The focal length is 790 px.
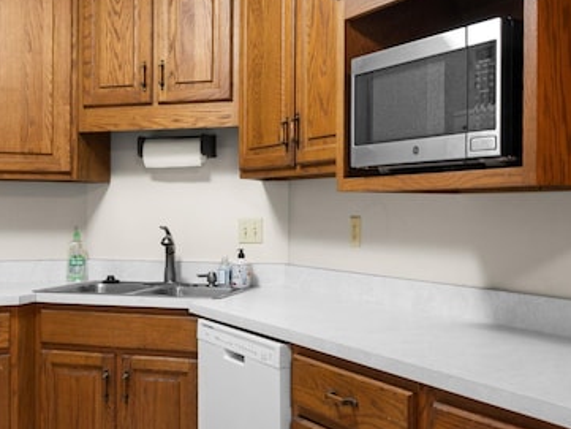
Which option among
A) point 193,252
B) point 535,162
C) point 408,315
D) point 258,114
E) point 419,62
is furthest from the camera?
point 193,252

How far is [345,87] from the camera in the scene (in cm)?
227

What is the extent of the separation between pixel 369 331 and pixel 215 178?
146cm

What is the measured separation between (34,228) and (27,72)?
2.35 feet

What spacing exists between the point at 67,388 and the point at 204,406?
64 centimetres

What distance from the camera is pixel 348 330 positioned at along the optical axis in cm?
210

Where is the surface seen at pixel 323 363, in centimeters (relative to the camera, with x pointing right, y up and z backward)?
(9, -37, -197)

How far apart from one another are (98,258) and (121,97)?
0.77 metres

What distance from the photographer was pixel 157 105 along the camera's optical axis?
3.12m

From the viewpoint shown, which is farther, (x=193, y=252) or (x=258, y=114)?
(x=193, y=252)

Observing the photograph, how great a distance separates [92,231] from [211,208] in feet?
1.93

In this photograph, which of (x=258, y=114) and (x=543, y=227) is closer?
(x=543, y=227)

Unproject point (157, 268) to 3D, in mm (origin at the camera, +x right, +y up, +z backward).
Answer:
(-564, -236, -3426)

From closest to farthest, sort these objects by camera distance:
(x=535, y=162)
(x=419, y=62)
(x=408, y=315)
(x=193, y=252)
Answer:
(x=535, y=162)
(x=419, y=62)
(x=408, y=315)
(x=193, y=252)

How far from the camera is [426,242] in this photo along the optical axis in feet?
8.33

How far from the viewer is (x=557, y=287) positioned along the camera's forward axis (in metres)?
2.07

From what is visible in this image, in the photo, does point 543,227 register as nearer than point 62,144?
Yes

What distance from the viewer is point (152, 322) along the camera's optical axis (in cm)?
279

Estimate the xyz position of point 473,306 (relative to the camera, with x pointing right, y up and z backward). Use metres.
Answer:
(0.54, -0.27, -2.32)

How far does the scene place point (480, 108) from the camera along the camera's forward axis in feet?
5.86

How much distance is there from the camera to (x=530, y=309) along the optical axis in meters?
2.12

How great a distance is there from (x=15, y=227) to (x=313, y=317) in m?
1.70

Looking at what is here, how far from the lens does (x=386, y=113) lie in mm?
2103
